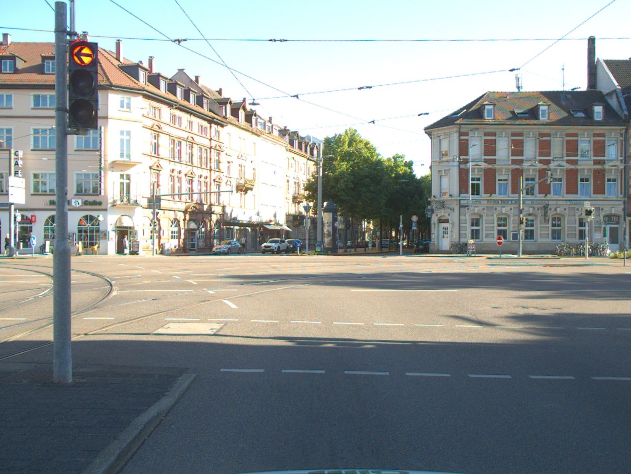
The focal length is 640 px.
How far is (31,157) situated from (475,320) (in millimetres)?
54708

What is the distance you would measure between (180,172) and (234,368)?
201 feet

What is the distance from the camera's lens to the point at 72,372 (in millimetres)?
6194

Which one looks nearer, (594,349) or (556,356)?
(556,356)

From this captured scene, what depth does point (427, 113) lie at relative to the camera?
22.5m

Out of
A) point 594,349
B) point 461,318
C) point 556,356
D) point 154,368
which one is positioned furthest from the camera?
point 461,318

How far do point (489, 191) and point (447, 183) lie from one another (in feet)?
12.5

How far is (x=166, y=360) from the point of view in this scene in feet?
24.3

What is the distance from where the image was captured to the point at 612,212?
5775 cm

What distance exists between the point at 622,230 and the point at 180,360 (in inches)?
2298

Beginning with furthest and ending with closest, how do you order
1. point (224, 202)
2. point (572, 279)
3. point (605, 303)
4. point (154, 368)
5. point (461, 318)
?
1. point (224, 202)
2. point (572, 279)
3. point (605, 303)
4. point (461, 318)
5. point (154, 368)

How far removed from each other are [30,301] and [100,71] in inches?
363

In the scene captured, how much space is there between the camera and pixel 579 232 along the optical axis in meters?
62.0

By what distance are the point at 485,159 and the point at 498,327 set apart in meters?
49.3

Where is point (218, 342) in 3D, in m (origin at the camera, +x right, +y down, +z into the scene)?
(-1.29, 1.35, 8.56)

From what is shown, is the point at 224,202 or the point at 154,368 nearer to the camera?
the point at 154,368

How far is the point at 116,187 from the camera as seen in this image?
57.6 m

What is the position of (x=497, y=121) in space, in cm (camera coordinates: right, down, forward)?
(1651, -1001, 5745)

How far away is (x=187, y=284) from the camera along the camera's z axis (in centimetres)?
1787

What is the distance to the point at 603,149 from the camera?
57.8 meters

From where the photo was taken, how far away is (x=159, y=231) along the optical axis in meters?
62.8

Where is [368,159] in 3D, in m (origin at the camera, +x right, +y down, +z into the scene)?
(5.87, -8.11, 69.92)

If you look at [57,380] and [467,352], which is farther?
[467,352]
